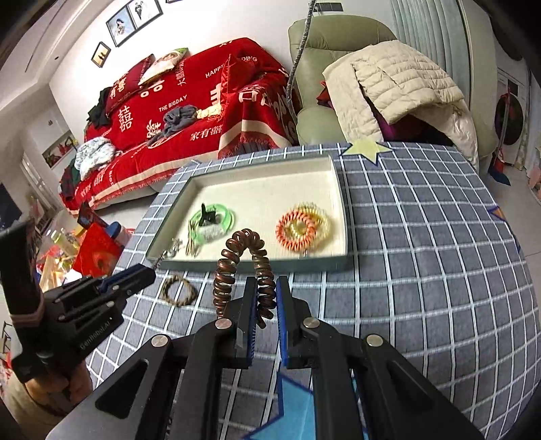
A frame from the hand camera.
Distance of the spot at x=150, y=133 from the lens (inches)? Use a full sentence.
The photo places the spot at x=150, y=133 at a depth of 59.0 inches.
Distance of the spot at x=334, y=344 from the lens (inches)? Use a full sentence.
The photo places the spot at x=334, y=344 at a depth of 2.5 inches.
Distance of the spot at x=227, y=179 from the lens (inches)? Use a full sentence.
The photo places the spot at x=227, y=179 at a depth of 16.1 inches.
